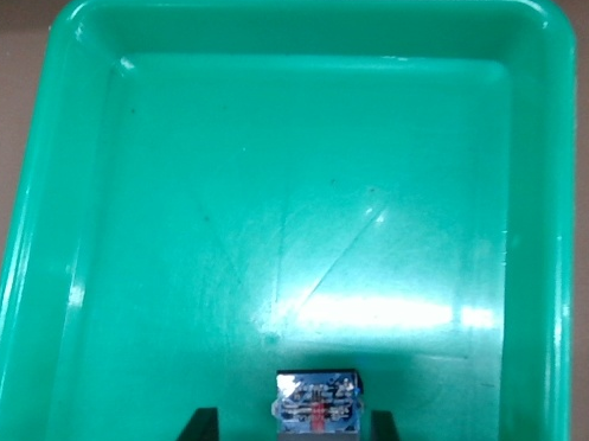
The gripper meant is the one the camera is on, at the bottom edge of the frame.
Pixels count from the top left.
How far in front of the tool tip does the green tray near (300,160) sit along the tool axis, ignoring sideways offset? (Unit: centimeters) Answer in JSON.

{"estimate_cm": 8.0}

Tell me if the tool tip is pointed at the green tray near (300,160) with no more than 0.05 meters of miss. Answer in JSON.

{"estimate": false}

